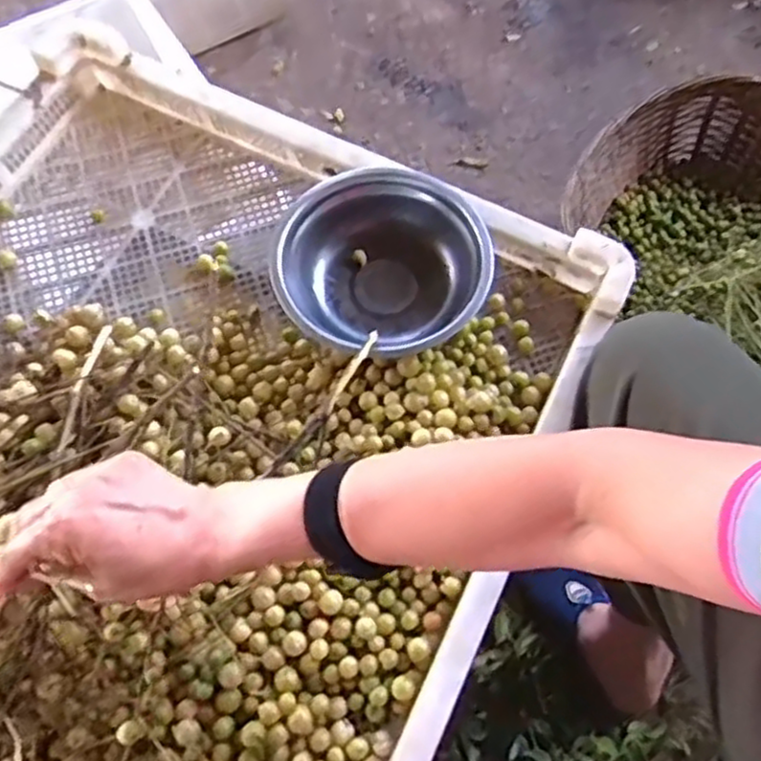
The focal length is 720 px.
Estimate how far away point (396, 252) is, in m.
0.58
